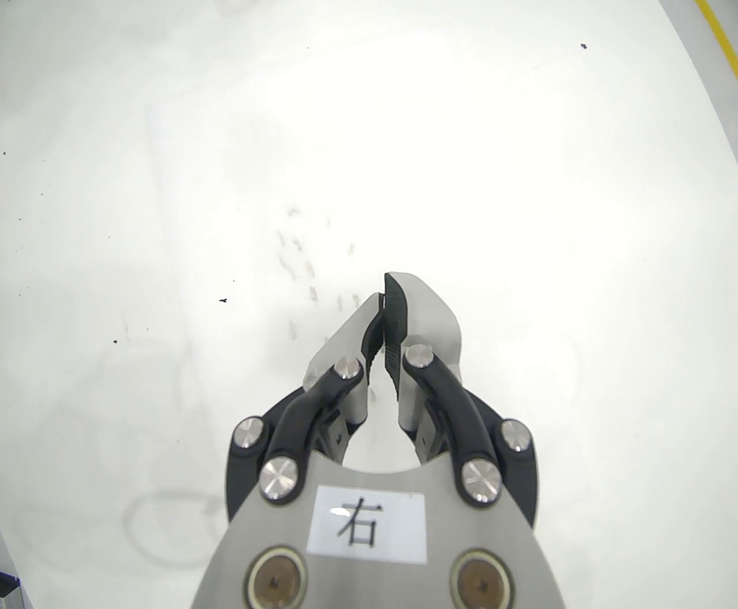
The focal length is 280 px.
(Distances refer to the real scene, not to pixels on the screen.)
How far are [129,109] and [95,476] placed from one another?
0.795ft

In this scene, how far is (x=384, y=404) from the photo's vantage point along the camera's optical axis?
145 millimetres

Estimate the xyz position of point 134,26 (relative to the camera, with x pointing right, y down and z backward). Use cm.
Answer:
(-17.9, -19.9, -17.6)

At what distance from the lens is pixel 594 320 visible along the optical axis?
5.95 inches

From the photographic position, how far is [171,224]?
0.527ft

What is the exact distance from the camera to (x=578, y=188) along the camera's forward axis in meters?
0.16

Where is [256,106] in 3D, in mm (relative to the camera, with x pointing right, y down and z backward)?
(-72, -116, -164)

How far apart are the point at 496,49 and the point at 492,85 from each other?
2.7 cm

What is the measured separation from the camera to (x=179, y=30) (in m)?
0.17

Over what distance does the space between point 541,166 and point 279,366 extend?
0.19 meters

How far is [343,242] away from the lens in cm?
15.5

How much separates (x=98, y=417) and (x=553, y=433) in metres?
0.27

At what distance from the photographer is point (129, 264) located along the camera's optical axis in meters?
0.16

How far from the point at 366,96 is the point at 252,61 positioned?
8.1 cm

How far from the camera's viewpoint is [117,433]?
0.507 ft

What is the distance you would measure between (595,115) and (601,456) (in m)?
0.20

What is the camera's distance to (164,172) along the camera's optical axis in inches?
6.44

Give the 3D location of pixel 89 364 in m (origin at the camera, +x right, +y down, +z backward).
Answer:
(-0.179, 0.045, -0.159)
